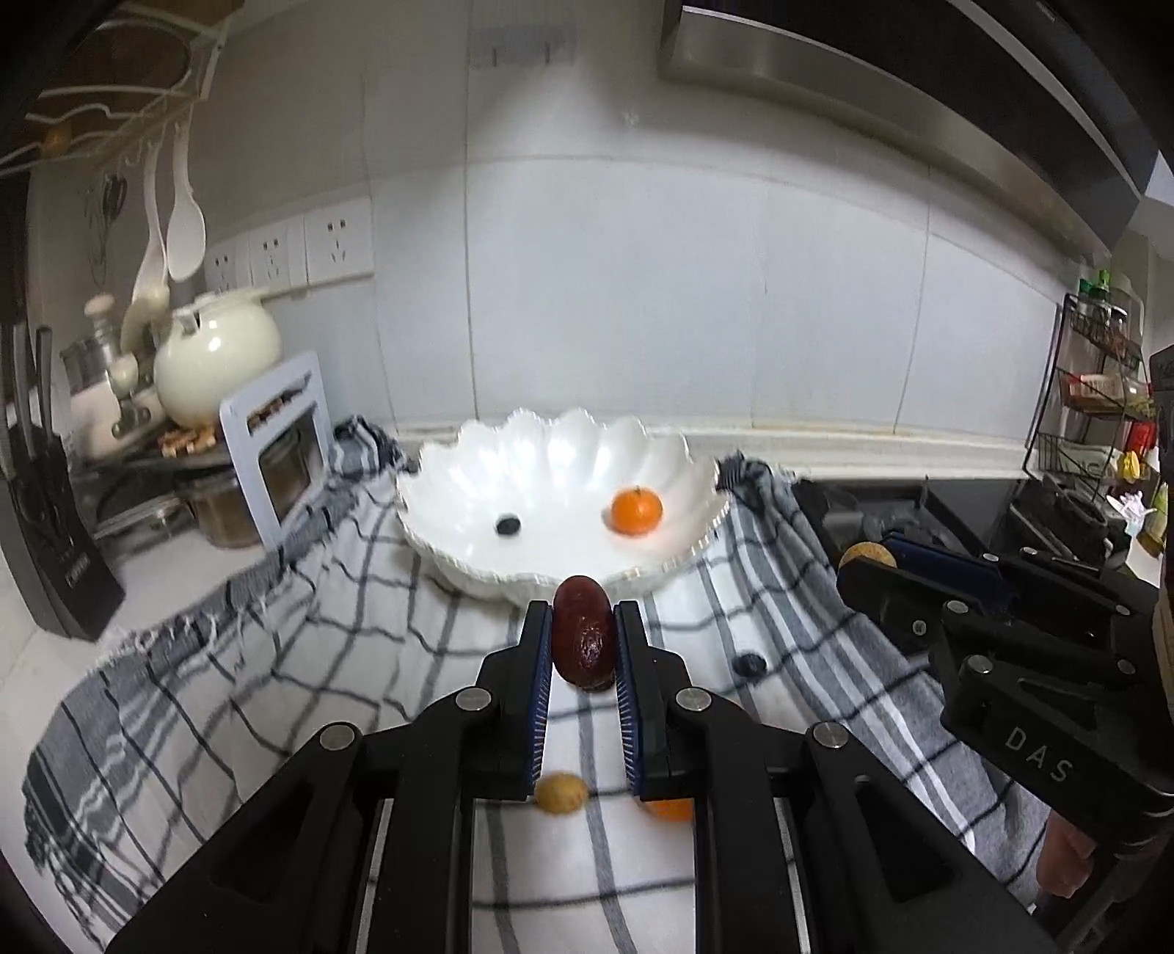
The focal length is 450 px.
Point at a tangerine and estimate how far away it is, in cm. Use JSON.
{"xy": [637, 511], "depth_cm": 39.4}
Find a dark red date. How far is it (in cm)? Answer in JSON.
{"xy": [583, 635], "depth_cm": 11.2}
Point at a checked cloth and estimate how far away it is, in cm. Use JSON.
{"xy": [293, 624], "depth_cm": 29.9}
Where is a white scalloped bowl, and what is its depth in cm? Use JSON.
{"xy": [441, 506], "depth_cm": 39.6}
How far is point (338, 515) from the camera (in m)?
0.409
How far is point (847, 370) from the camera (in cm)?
50.2
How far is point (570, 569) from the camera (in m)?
0.370
